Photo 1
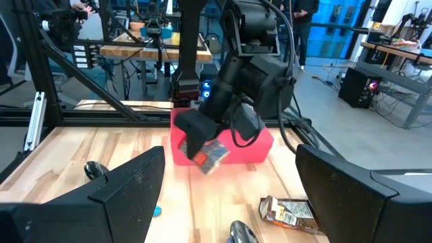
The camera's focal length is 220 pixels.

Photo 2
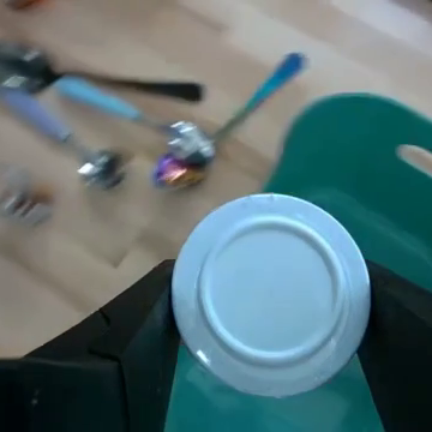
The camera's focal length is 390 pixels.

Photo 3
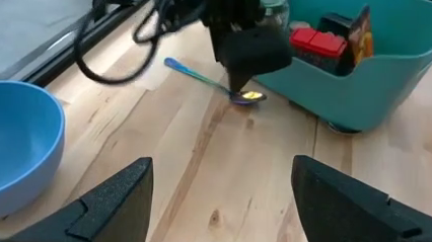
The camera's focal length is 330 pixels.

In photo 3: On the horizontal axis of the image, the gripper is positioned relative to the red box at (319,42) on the left.
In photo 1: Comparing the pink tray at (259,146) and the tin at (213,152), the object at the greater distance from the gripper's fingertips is the pink tray.
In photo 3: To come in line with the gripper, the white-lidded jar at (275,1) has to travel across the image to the left.
